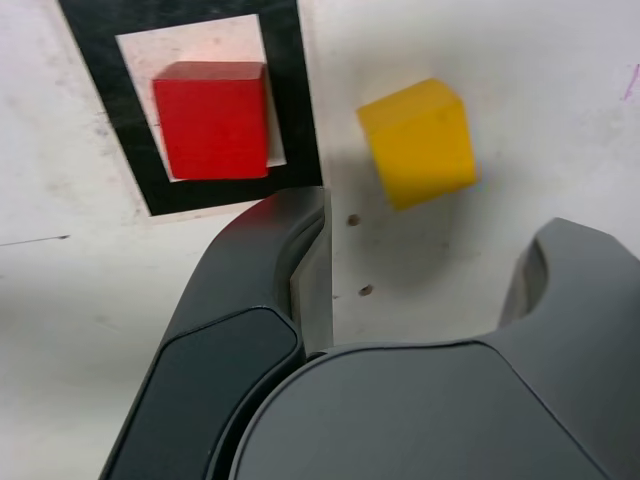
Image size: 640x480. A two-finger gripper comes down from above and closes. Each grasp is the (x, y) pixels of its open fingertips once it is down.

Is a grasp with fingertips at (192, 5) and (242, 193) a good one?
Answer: Yes

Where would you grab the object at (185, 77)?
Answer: [[154, 113], [293, 109]]

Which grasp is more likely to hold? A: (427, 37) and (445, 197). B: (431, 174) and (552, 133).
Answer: A

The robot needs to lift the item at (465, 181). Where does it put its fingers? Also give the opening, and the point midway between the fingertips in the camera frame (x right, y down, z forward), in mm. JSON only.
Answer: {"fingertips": [[346, 160], [469, 114]], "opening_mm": 63, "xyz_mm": [44, -50, 192]}

